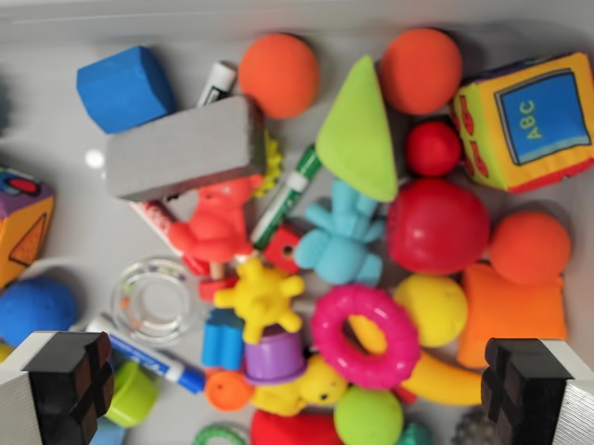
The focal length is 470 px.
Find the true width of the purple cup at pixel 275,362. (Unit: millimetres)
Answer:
About 50 mm, judging by the image.
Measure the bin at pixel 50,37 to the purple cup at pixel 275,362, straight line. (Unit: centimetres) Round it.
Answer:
Best guess: 31 cm.
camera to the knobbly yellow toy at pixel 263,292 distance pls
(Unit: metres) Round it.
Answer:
Depth: 0.38 m.
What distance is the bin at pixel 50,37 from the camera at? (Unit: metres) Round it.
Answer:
The depth is 0.35 m.
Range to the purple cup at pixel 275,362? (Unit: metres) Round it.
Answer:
0.40 m, roughly.
